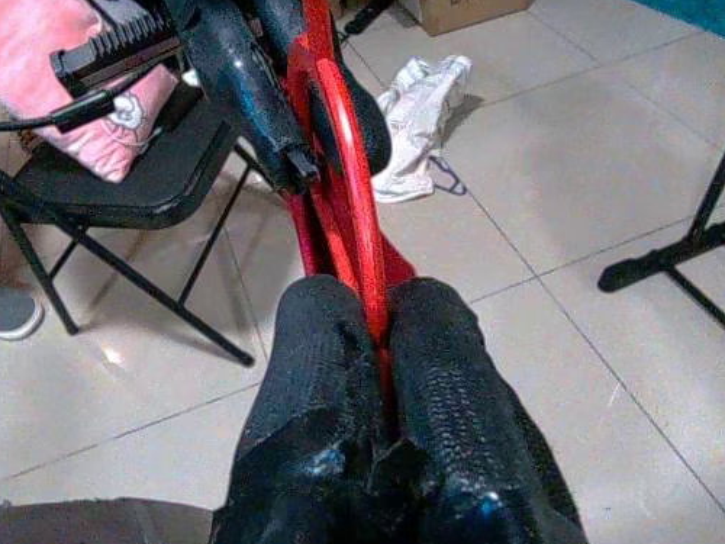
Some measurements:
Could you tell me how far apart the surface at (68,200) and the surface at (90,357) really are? around 39.0 cm
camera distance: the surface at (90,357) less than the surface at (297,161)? nope
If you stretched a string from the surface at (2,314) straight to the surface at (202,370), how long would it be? around 48.9 cm
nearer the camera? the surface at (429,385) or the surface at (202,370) the surface at (429,385)
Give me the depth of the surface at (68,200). around 90.3 cm
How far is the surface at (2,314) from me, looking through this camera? around 121.7 cm
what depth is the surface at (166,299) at around 98.9 cm
